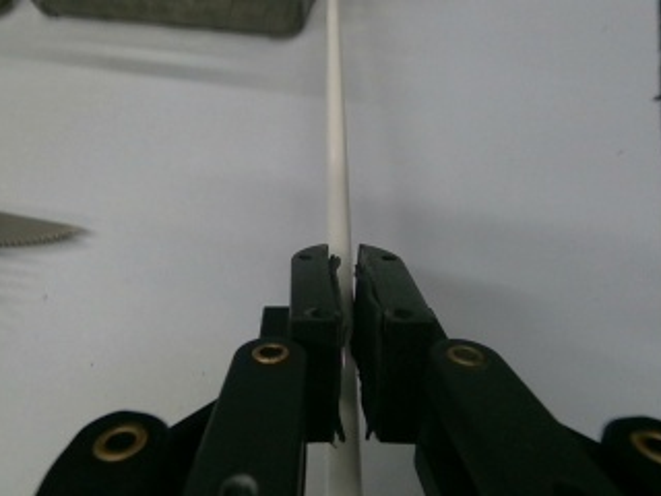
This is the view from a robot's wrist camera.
The spot at (209, 71) sits 198 millimetres from the camera.
Comparing the spot at (379, 315) and the spot at (158, 265), the smaller distance from the camera belongs to the spot at (379, 315).
The spot at (25, 461) has a depth from the camera of 130 millimetres.
Along the camera's viewing axis, the spot at (474, 79) is 182 millimetres out.
The depth of the spot at (352, 120) is 177 millimetres.
The scene depth at the spot at (620, 222) is 150 millimetres.
